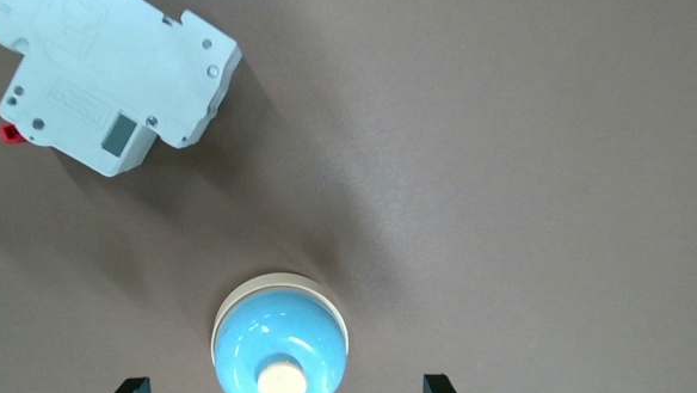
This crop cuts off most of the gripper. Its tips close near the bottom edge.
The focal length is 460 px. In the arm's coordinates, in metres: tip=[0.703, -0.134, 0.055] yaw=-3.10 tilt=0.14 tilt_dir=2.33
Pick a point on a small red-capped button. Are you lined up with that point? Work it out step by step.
Small red-capped button: at (8, 133)
Going straight down, the gripper lands at: (285, 352)
Error right in the picture: about -0.097 m
Error up in the picture: about 0.089 m
Picture right, in the arm's axes = (cos(yaw), sin(yaw)) = (cos(-3.10), sin(-3.10)) = (-0.999, -0.042)
Picture up, in the arm's axes = (-sin(yaw), cos(yaw)) = (0.042, -0.999)
Move = error right * picture right + error up * picture up = -0.097 * (-0.999, -0.042) + 0.089 * (0.042, -0.999) = (0.101, -0.085) m
Goal = tip + move = (0.703, -0.134) + (0.101, -0.085) = (0.804, -0.219) m
Length of the move = sqrt(0.101^2 + (-0.085)^2) = 0.132 m
Lined up (within 0.02 m)? 0.132 >= 0.02, so no
